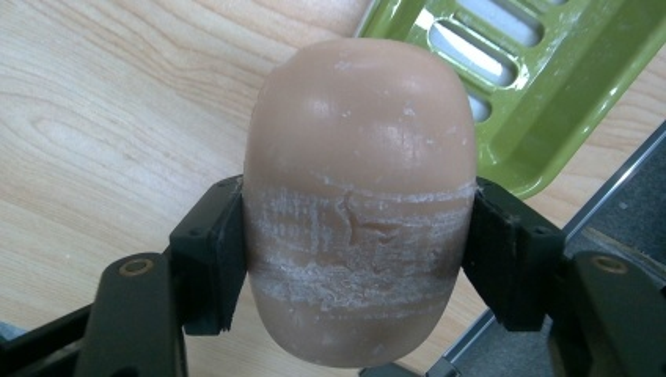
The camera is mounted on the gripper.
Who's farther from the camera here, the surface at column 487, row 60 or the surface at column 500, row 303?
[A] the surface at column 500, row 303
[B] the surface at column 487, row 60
B
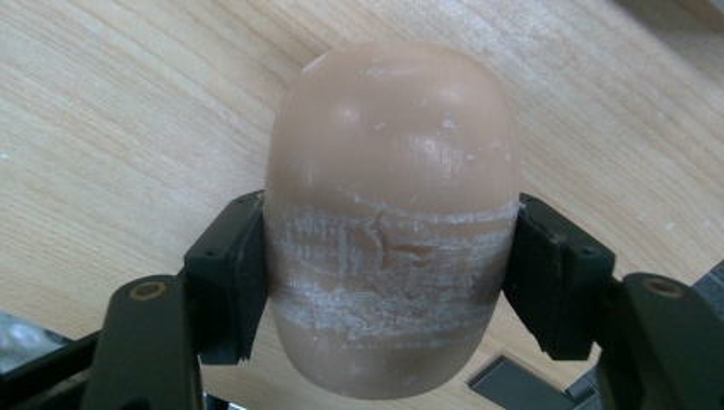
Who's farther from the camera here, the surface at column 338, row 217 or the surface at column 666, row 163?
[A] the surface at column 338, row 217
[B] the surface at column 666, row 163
B
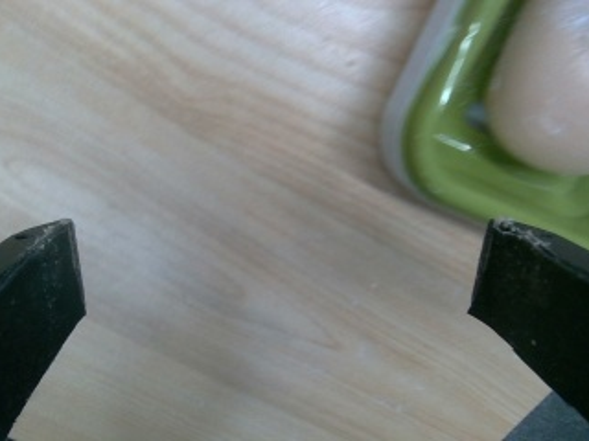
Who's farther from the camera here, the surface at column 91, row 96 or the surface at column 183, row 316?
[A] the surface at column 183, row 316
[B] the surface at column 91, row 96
A
